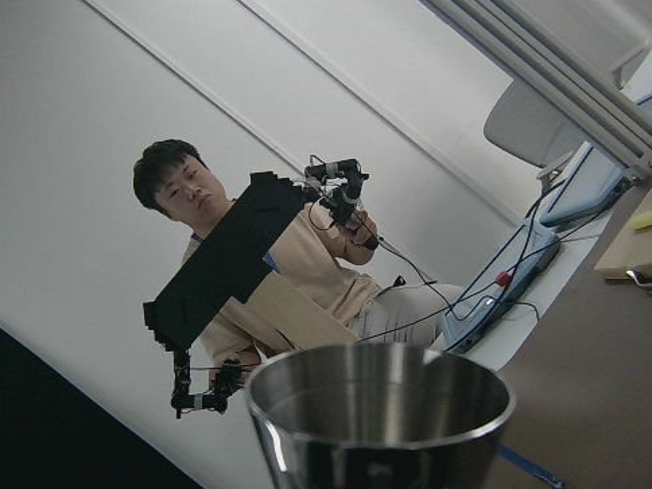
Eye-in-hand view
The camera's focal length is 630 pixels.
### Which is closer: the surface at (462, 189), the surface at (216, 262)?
The surface at (216, 262).

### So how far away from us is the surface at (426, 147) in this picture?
Around 2.77 metres.

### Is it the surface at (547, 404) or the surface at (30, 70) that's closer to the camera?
The surface at (547, 404).

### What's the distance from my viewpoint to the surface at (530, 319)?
Around 1.05 metres.

